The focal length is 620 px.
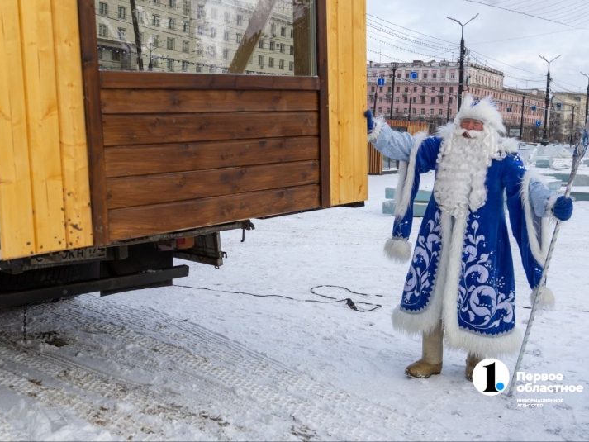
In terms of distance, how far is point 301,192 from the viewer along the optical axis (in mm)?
3883

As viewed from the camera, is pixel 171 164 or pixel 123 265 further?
pixel 123 265

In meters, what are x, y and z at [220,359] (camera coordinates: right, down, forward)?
(-0.49, 0.92, 4.12)

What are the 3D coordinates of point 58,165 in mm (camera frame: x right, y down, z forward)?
(-1083, -254, 2860)

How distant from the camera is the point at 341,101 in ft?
13.2

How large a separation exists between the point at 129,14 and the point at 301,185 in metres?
1.41

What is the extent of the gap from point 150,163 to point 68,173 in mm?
411

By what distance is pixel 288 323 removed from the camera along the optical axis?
490cm

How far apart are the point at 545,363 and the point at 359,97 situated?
2.13 m

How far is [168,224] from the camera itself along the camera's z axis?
326 cm

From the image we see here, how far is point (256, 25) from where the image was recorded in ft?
12.2

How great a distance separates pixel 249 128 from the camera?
3529mm

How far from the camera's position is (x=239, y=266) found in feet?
22.8

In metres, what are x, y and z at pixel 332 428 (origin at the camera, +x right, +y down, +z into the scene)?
(0.19, 1.04, 3.11)

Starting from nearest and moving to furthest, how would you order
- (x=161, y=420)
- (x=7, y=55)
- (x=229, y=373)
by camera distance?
(x=7, y=55) → (x=161, y=420) → (x=229, y=373)

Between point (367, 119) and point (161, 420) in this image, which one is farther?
point (367, 119)

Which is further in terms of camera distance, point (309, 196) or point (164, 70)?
point (309, 196)

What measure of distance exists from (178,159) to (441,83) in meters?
76.4

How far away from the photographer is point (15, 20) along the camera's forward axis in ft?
8.76

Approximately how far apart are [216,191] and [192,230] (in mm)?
277

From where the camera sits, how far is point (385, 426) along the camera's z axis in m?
3.15

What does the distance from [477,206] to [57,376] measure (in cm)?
273

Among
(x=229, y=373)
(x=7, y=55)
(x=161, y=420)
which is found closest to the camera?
(x=7, y=55)
